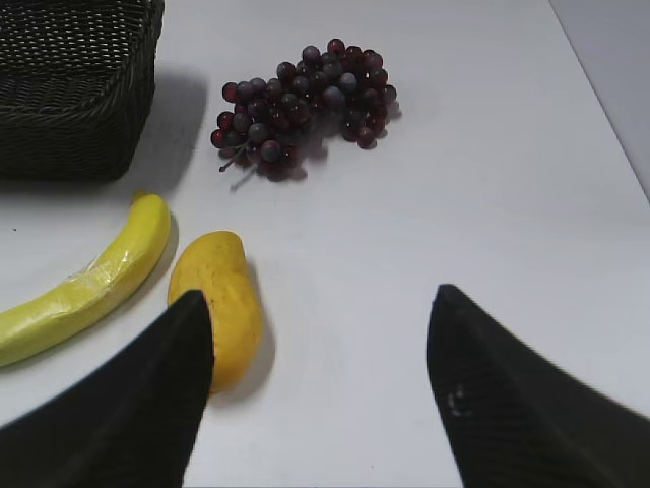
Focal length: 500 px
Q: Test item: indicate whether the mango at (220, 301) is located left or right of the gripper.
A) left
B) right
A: A
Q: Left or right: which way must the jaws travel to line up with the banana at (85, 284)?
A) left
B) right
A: A
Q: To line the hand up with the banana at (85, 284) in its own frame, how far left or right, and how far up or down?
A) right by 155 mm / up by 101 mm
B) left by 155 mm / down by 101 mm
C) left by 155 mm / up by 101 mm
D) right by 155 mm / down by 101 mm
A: B
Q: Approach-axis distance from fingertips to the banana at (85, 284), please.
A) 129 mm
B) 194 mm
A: B
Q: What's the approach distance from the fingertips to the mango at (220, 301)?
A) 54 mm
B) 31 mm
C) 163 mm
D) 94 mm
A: C
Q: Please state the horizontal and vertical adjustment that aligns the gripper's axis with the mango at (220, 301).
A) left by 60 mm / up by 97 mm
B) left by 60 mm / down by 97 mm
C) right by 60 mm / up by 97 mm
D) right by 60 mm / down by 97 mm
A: B
